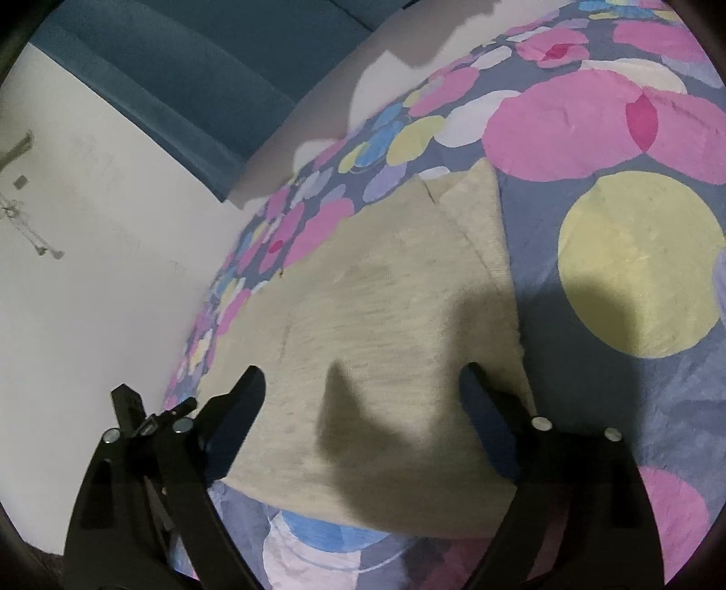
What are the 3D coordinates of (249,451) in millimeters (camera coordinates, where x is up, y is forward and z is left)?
(-137, 201, 98)

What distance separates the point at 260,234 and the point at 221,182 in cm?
22.6

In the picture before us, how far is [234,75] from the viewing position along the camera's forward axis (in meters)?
0.441

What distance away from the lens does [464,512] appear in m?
0.077

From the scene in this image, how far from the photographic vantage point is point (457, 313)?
13.7 centimetres

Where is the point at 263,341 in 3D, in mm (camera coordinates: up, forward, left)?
(-54, 300, 111)

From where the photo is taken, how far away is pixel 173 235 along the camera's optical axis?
3.362 feet

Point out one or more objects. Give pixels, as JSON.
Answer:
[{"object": "bedspread", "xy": [635, 263]}]

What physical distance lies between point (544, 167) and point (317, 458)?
0.237 metres

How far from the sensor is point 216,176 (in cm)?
71.6

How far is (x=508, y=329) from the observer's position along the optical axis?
0.363 feet

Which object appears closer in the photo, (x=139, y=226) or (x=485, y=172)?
(x=485, y=172)

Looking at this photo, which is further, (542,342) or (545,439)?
(542,342)

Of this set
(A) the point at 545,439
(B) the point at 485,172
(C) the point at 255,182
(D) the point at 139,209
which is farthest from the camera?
(D) the point at 139,209

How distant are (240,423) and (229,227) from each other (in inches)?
40.98

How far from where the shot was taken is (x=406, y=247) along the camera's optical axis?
201 millimetres

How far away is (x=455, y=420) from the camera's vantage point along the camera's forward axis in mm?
107

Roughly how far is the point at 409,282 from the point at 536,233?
0.280ft
